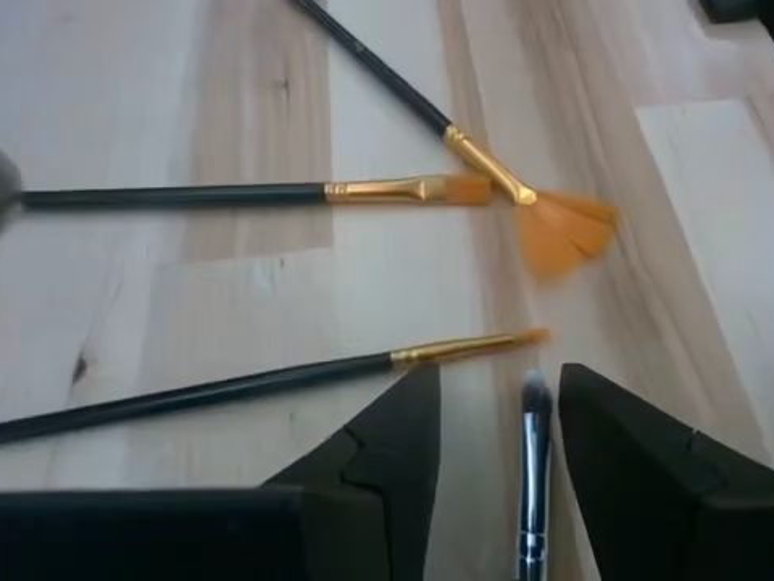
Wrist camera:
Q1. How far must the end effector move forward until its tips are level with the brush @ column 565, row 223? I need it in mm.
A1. The brush @ column 565, row 223: 34 mm.

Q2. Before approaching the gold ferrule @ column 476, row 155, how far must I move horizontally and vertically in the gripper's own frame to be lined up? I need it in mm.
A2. Shift 7 mm to the left and 43 mm up.

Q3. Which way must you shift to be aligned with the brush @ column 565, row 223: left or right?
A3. Right, no doubt.

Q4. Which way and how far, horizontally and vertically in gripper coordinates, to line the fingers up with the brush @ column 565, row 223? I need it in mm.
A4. The sideways and vertical offset from the gripper's axis to the brush @ column 565, row 223 is 16 mm to the right and 27 mm up.

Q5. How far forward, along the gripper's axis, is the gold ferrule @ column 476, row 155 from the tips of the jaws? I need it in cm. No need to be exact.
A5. 5 cm or so.

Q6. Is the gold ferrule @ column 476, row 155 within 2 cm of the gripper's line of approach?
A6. no

